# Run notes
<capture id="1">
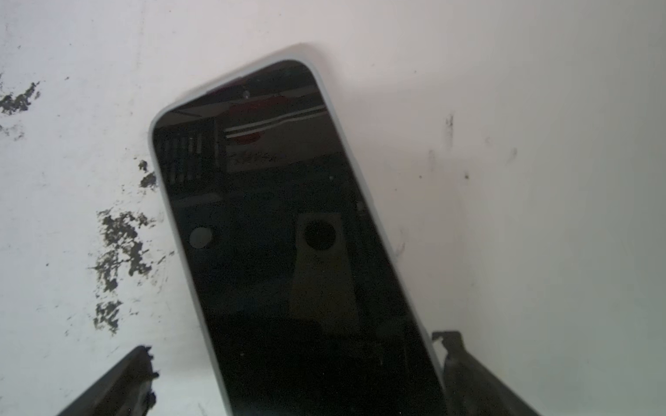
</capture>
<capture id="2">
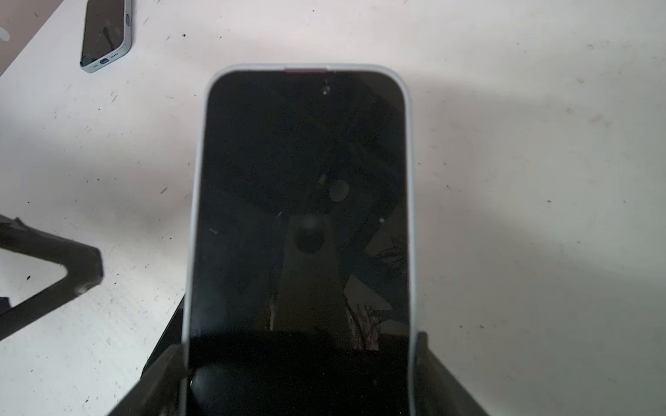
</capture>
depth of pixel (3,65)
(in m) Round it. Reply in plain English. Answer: 0.43 m, roughly.
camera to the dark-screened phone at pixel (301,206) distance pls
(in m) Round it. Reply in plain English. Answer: About 0.10 m.
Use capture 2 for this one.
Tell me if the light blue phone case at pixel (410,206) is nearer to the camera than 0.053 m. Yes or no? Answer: no
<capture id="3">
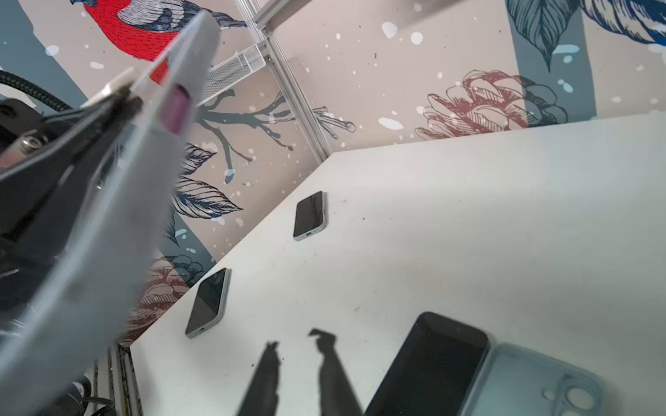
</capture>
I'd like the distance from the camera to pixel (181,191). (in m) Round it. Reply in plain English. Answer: Close to 0.70 m.
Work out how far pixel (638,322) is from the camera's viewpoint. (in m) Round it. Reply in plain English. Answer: The depth is 0.27 m.
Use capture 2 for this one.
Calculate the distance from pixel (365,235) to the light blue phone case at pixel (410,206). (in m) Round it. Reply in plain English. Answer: Straight line: 0.02 m.
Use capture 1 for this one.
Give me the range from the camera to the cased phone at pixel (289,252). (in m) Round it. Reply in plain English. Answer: It's roughly 0.11 m from the lens.
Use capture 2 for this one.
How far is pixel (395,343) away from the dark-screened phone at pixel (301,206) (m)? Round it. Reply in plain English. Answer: Best guess: 0.05 m.
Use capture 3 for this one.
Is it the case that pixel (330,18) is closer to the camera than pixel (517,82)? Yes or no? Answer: no
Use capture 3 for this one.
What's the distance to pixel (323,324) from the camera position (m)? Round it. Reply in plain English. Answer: The camera is 0.40 m from pixel (323,324).
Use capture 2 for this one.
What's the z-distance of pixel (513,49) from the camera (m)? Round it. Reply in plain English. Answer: It's about 0.23 m away.
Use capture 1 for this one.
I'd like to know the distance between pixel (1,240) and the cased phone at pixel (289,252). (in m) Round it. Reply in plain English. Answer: Roughly 0.13 m in a straight line.
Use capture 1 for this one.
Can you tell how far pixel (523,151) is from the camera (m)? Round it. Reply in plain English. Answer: Estimated at 0.13 m.
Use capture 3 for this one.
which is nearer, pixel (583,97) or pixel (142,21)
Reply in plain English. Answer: I'd say pixel (583,97).
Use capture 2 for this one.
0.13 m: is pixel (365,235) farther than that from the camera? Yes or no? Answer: no
